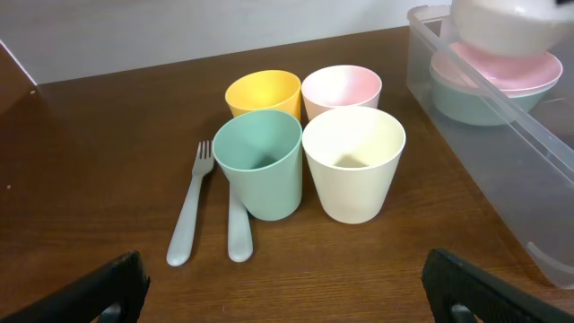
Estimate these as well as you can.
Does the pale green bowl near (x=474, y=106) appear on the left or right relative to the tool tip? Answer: Going by the photo, right.
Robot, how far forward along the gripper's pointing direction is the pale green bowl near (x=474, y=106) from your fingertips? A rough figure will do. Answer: About 18 centimeters.
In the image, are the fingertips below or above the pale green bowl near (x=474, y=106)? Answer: The fingertips appear below the pale green bowl near (x=474, y=106) in the image.
